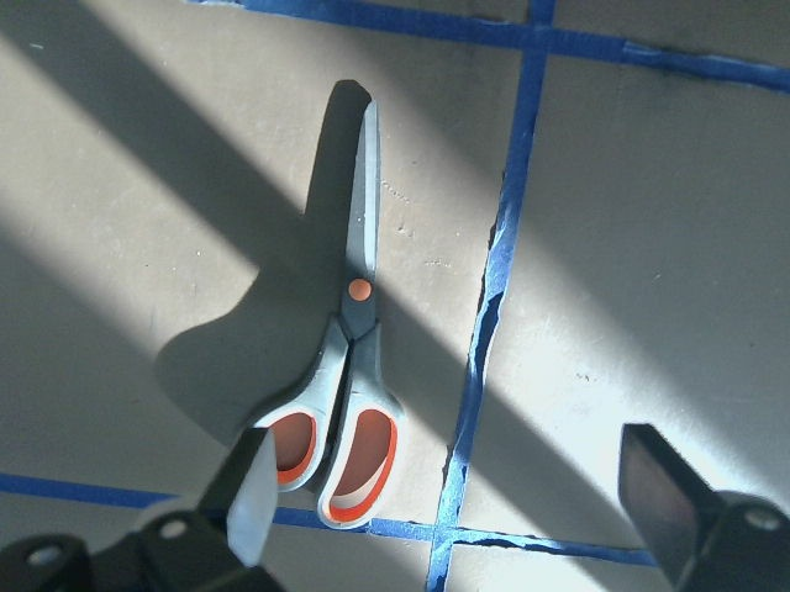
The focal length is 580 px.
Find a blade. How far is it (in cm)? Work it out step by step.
Pixel: (358, 305)
Endpoints: (357, 337), (364, 113)
Size in pixels = √((364 - 357)² + (337 - 113)²) = 224 px
Physical size ≈ 9.7 cm
Depth = focal length × physical size / size in pixels = 580 × 9.7 / 224 = 25.1 cm
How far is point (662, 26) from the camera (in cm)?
23.6
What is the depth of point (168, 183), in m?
0.248
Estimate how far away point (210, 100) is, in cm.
24.0
